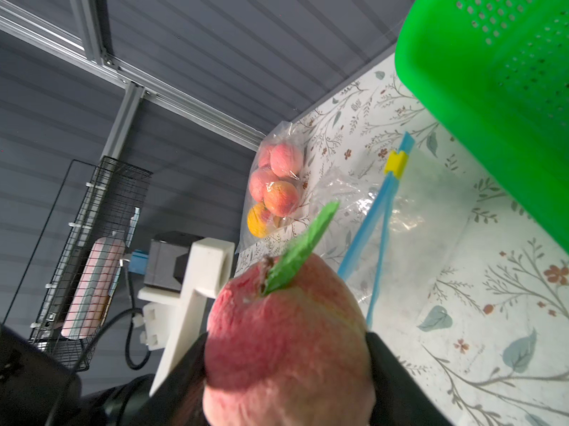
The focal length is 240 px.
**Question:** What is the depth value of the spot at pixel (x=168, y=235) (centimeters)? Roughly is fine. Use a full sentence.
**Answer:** The estimated depth of the spot at pixel (x=168, y=235) from the camera is 14 cm.

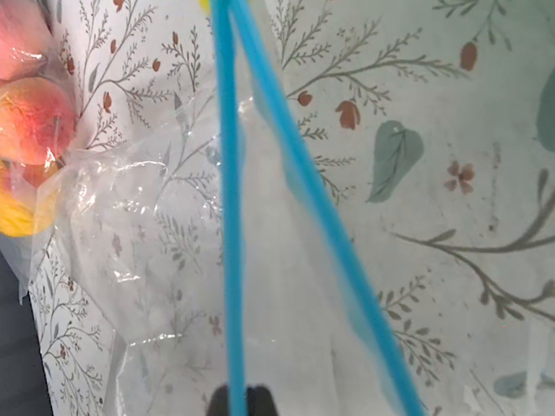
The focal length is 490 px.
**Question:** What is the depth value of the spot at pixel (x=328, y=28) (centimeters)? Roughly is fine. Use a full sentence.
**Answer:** The estimated depth of the spot at pixel (x=328, y=28) from the camera is 19 cm.

